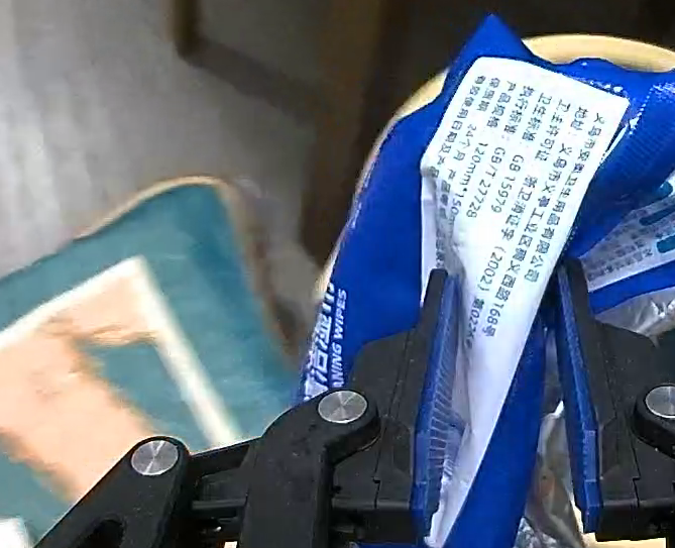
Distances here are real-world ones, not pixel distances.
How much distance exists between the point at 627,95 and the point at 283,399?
18.4 centimetres

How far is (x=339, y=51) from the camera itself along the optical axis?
341mm

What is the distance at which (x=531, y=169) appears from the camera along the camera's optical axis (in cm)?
11.0

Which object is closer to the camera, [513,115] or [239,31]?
[513,115]

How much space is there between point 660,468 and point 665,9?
1.860ft

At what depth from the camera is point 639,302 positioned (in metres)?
0.121

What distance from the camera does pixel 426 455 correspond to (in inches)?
3.20

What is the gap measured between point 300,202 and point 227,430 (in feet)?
1.147

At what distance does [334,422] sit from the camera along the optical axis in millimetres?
85

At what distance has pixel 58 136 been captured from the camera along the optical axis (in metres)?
0.603

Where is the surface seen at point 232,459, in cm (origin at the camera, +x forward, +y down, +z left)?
(8.8, 2.7, 1.6)

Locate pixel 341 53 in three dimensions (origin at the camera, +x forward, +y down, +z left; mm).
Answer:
(340, -124, 0)

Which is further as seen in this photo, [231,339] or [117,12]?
[117,12]

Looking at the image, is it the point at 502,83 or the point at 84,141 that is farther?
the point at 84,141

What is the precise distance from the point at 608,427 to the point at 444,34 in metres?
0.658

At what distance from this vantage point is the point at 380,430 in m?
0.086

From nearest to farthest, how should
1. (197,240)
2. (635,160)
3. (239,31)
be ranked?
(635,160)
(197,240)
(239,31)

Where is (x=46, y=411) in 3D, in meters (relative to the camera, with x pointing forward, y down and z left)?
(0.244, 0.063, 0.127)

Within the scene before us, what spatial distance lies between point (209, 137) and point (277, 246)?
0.140m

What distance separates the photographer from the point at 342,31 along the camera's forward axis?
326 mm

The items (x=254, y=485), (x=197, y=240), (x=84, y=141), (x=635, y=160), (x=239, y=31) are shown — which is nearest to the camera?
(x=254, y=485)

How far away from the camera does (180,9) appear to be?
1.951ft
